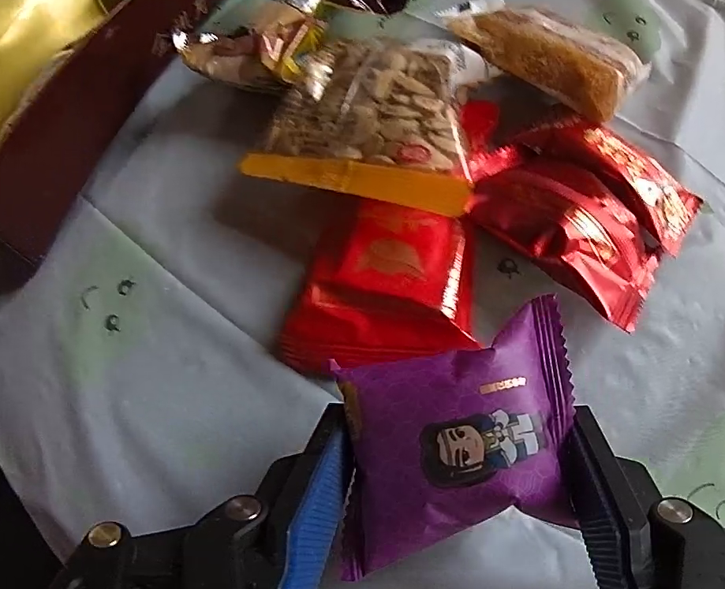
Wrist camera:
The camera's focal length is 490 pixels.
Work out how far the purple packet at pixel (460, 447) is from the camera's viewpoint. Use cm. (Use 'n/a' if it's out of view.)
10 centimetres.

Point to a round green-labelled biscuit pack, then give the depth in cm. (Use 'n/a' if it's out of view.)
n/a

